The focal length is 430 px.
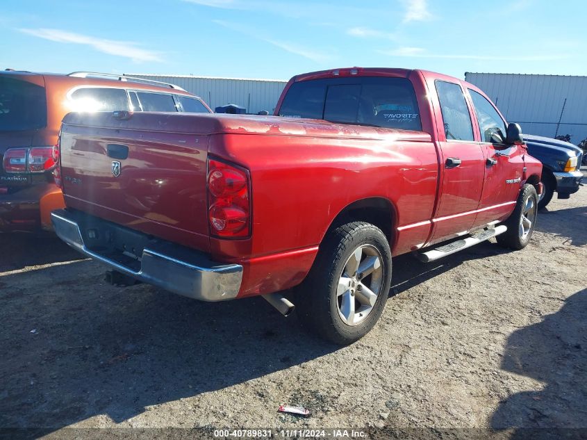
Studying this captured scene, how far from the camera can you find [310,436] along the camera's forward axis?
2178 mm

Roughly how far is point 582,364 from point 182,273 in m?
2.72

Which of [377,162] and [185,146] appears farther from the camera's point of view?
[377,162]

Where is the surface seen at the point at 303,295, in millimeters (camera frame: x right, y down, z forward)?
(68, 498, 2836)

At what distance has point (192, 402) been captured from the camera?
7.88 ft

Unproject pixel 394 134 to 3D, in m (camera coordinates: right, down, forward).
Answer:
(0.75, -0.63, 3.19)

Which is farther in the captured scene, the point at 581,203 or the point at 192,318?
the point at 581,203

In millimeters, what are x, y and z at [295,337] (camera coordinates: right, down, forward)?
(15, 862, 3170)

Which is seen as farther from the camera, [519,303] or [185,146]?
[519,303]

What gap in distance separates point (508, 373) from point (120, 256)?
8.70 feet

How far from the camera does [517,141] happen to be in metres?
4.62

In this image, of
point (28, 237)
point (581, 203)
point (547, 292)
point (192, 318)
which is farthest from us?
point (581, 203)

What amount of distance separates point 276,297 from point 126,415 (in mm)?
1040

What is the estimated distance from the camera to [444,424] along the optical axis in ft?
7.57

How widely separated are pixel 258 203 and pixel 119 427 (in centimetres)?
133

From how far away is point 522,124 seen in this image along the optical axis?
73.7 feet

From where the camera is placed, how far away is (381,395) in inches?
99.5

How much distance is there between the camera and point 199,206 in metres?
2.28

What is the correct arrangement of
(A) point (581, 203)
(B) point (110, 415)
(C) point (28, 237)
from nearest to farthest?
(B) point (110, 415)
(C) point (28, 237)
(A) point (581, 203)

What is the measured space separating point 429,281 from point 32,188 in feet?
13.0

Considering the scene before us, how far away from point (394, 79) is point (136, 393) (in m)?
3.16

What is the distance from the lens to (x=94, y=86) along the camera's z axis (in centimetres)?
482

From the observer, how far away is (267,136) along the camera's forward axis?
2.34 meters
